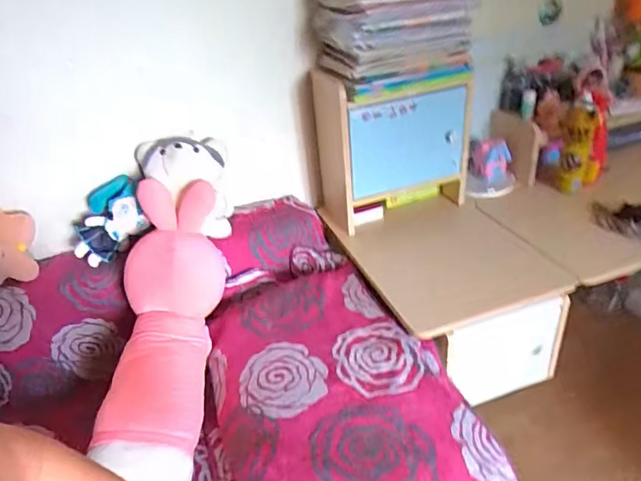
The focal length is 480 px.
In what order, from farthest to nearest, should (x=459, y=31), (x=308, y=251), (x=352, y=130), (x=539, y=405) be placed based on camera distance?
(x=539, y=405)
(x=308, y=251)
(x=352, y=130)
(x=459, y=31)

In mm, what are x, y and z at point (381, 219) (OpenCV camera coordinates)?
(175, -61, 1416)

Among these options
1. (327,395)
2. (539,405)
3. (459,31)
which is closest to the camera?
(327,395)

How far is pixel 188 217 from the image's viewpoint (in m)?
1.190

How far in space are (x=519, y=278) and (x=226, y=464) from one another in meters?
0.894

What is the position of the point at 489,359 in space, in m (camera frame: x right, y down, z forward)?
(0.391, 0.277, 1.147)

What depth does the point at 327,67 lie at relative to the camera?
1149 mm

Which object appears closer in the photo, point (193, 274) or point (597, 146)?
point (193, 274)

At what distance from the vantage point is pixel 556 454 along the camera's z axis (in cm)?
143.3

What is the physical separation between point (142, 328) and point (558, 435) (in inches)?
48.01

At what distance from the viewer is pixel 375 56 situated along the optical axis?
1070 millimetres

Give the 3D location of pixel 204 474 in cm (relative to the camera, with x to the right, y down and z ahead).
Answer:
(-24.9, 50.3, 102.5)

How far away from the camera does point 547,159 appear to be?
59.09 inches

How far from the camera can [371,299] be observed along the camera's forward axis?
3.877 ft

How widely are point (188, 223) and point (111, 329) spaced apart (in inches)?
13.61

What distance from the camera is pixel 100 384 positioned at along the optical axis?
4.043 ft

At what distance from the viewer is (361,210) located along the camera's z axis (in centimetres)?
134.3

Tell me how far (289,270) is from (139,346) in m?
0.455

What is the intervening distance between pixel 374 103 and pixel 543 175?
2.144 ft

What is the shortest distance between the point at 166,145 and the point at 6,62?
395 millimetres

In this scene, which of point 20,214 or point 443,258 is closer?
point 20,214

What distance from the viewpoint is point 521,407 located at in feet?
4.927

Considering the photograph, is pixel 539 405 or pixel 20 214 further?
pixel 539 405
